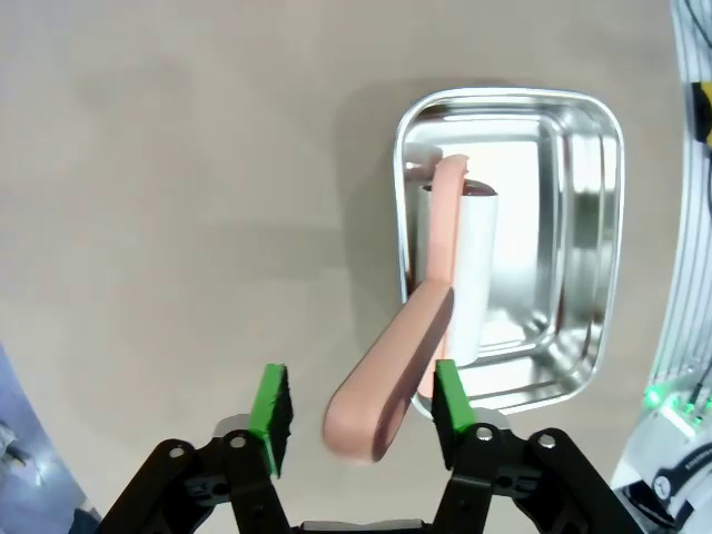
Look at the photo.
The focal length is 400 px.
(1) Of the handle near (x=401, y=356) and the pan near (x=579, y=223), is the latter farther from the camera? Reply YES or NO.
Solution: YES
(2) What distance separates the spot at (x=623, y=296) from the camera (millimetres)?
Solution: ~270 millimetres
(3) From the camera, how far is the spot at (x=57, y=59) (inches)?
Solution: ~7.5 inches
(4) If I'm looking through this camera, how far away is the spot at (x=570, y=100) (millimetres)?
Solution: ~172 millimetres
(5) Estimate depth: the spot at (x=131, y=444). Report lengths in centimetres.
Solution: ~29.9 centimetres
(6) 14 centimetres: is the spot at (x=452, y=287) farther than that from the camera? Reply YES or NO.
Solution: YES
